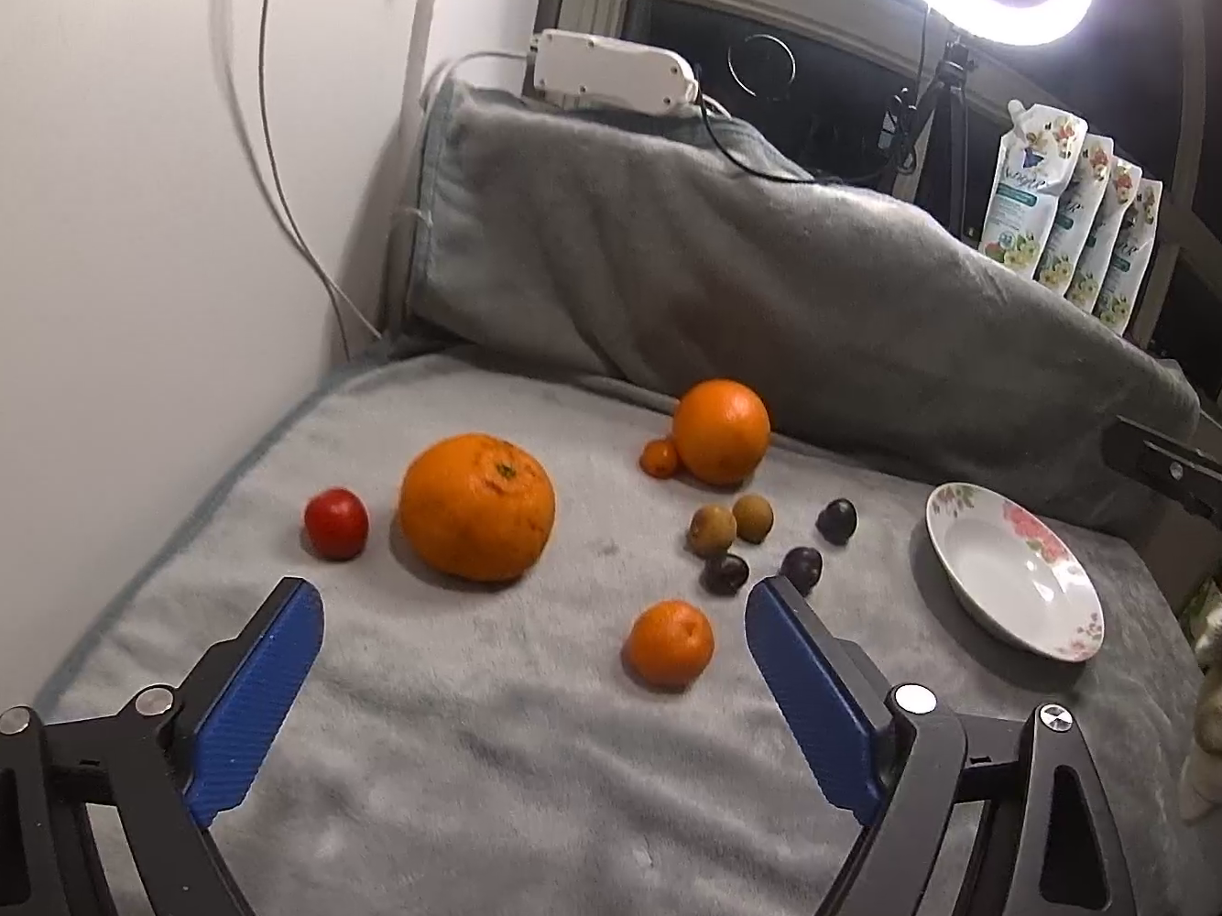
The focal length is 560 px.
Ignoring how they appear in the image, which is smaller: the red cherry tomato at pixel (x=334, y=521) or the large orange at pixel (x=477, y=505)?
red cherry tomato
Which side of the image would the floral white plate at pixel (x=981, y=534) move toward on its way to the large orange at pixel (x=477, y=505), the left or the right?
left
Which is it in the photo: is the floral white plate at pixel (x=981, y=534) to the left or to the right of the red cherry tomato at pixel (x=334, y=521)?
right
